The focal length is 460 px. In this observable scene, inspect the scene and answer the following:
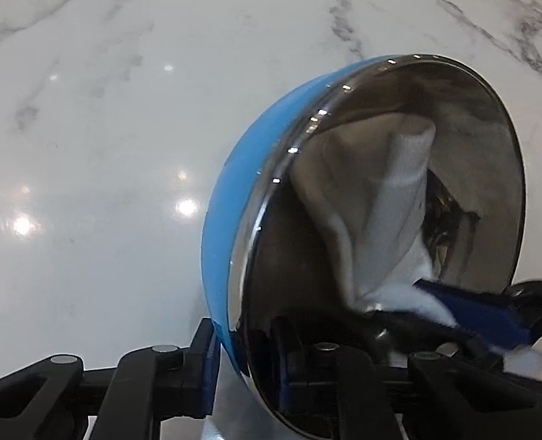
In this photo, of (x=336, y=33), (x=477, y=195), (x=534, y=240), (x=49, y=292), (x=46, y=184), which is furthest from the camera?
(x=336, y=33)

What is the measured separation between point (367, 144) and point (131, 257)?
0.120m

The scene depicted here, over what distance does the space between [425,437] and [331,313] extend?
0.266 ft

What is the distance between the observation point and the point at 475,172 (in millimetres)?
162

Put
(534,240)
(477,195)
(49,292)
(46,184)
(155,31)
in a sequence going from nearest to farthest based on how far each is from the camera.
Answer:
(477,195), (49,292), (46,184), (534,240), (155,31)

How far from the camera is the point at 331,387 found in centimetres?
9.3

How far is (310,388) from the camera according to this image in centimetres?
9.5

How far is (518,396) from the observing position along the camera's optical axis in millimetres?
73

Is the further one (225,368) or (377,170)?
(225,368)

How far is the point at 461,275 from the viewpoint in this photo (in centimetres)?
18.0

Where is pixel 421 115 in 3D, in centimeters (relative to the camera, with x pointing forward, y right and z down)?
(14.5, 5.0, -3.4)

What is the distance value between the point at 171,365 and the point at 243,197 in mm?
43

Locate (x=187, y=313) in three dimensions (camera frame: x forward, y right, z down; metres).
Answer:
(0.193, -0.035, 0.040)

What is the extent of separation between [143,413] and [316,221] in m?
0.090

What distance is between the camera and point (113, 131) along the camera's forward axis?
24.3 centimetres

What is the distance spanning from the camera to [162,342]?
0.605ft

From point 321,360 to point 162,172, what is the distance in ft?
0.518

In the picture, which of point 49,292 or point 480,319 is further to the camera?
point 49,292

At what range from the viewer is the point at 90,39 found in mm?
289

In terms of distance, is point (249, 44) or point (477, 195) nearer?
point (477, 195)

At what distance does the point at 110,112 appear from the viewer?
0.826 feet

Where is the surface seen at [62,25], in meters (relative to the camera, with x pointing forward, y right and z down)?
(0.296, -0.153, -0.145)

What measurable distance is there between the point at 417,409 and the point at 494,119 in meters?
0.105
